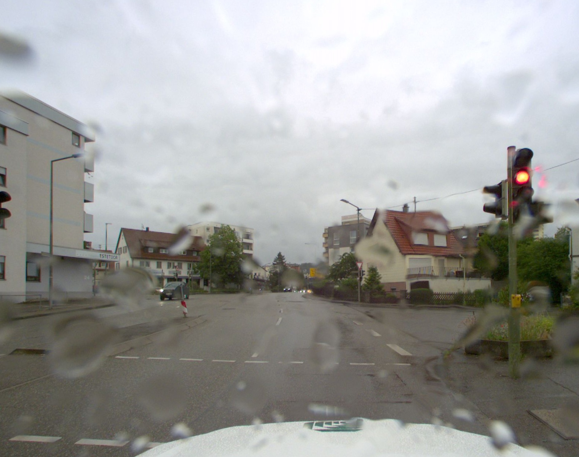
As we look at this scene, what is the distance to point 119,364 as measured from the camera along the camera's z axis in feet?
22.7

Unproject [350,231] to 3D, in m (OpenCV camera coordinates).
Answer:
(11.01, 0.52, 63.17)

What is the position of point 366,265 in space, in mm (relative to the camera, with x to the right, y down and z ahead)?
(8347, 3920, 37531)

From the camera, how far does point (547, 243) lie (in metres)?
26.5

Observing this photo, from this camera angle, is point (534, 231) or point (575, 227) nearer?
point (575, 227)

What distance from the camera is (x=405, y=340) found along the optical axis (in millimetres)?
9357

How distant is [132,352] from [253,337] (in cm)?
323

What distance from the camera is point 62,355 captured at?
7.62 m

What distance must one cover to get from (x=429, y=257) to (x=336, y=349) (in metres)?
27.1

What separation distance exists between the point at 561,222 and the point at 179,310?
30.0 metres

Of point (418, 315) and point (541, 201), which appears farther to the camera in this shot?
point (418, 315)

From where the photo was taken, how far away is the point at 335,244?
212 ft

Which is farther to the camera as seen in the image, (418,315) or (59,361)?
(418,315)

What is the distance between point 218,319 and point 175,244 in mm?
69065

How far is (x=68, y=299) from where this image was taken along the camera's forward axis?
3053 cm

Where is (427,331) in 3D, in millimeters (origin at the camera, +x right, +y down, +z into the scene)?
(4559, 3311, 11087)

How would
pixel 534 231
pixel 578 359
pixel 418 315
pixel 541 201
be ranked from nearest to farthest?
pixel 541 201 < pixel 578 359 < pixel 418 315 < pixel 534 231

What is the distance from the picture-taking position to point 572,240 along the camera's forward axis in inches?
859

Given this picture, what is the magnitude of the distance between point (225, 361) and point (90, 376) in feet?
7.31

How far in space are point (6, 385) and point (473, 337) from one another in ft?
26.4

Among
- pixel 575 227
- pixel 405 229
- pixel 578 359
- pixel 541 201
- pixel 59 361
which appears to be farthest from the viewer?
pixel 405 229

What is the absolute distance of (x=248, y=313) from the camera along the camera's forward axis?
729 inches

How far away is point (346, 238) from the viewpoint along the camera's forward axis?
6349cm
